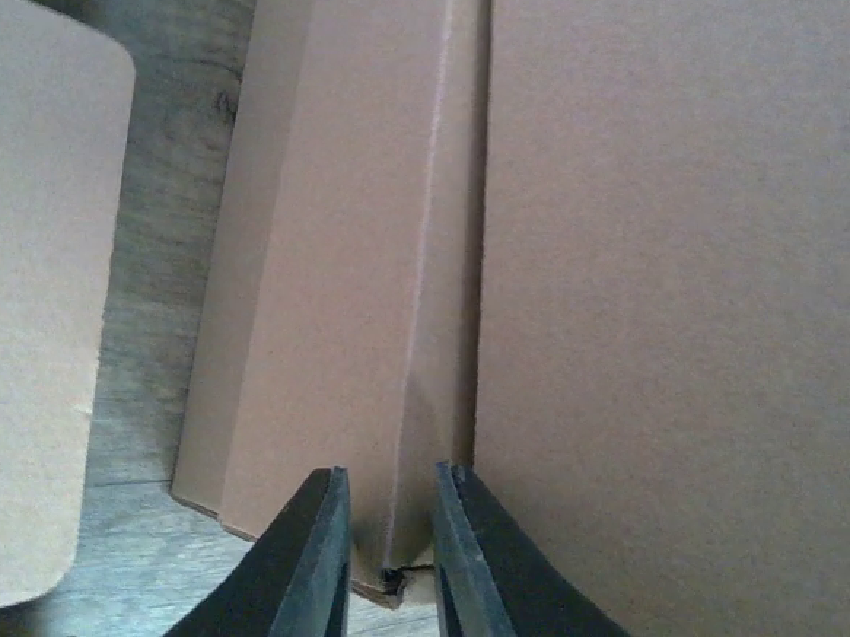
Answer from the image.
How far ahead along the tool axis is the box at <22, 89> from the TCP? In mm, please. Leave out the unit. Answer: 99
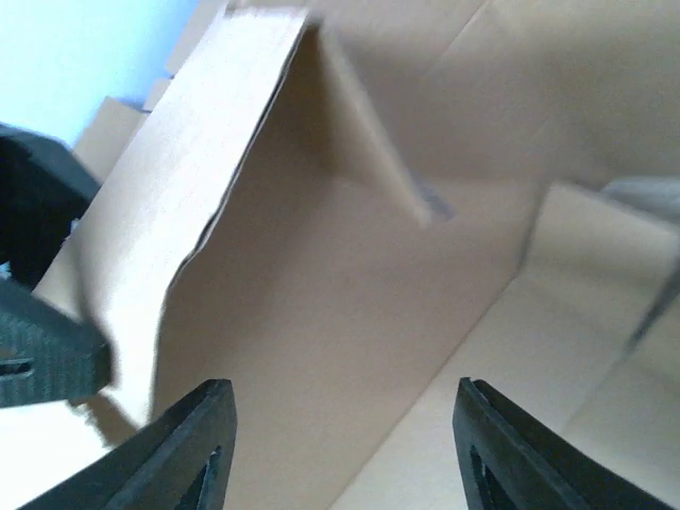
How far ahead along the tool axis is the box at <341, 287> from the TCP? In mm, please. Leave out the unit. Answer: 78
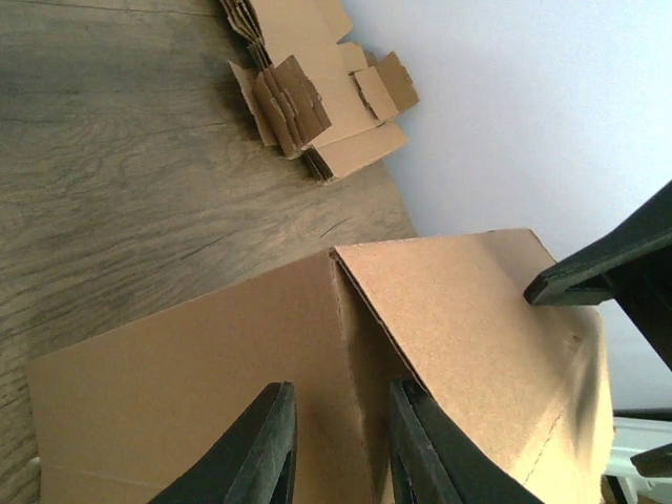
How far ahead along the tool axis is the box at <133, 401> from the TCP? In mm, please. Leave out the unit. Answer: 41
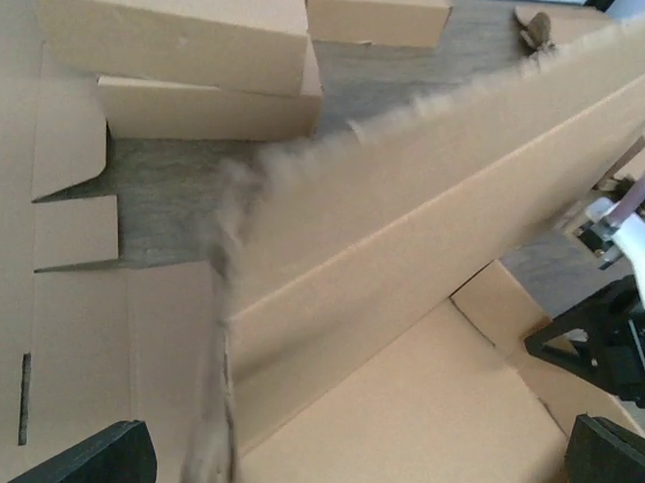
How far ahead along the tool axis is the box at <239, 45> from the TCP? In mm, please. Leave out the unit. Answer: 306
